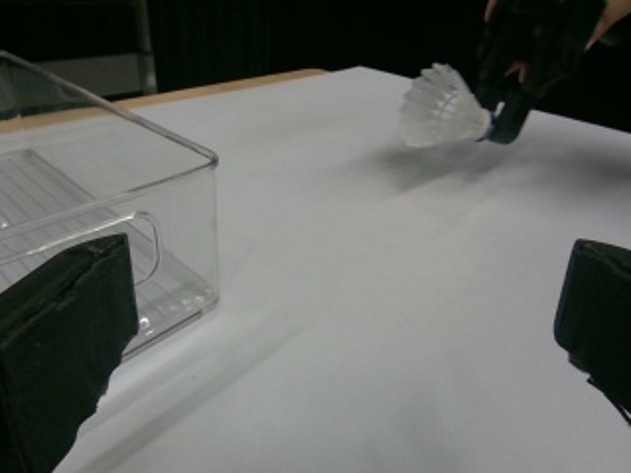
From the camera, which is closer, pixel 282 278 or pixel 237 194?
pixel 282 278

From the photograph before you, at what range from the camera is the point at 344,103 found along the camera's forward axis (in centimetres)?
54.0

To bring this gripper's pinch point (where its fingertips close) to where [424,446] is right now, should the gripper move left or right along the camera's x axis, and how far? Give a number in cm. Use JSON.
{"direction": "right", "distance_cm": 3.4}

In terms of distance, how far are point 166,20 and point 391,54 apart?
97.6 cm

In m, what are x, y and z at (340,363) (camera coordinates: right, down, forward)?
(0.011, 0.057, 0.192)

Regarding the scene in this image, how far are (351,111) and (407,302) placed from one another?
0.335m

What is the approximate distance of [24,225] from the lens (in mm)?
125

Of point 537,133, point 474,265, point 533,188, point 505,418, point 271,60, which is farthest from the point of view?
point 271,60

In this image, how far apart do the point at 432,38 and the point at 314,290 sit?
0.941 m

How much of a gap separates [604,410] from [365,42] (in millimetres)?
1229

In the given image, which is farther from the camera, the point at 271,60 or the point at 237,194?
the point at 271,60

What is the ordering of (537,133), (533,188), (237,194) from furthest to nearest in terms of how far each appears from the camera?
(537,133)
(533,188)
(237,194)

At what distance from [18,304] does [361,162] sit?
1.131 feet

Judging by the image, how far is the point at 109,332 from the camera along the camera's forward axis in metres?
0.078

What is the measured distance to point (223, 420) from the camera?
163 mm

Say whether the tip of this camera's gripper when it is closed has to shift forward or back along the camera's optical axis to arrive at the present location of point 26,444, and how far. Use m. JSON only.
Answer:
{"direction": "back", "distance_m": 0.057}

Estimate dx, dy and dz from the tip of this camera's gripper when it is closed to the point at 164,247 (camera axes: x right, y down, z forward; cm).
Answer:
(-6.7, -0.3, 5.6)

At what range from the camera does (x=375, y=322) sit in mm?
217

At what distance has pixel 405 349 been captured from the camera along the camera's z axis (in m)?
0.203

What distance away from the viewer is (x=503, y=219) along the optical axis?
0.320m

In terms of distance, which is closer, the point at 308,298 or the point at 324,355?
the point at 324,355

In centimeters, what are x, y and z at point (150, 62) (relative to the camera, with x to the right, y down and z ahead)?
(-65.1, -68.9, 167.0)

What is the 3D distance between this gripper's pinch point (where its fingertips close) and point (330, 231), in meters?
0.171

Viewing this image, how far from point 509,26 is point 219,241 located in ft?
0.927

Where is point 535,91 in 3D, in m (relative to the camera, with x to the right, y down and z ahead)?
(0.166, -0.109, 0.325)

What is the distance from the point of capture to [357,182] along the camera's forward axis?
35.2 centimetres

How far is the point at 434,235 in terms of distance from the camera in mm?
293
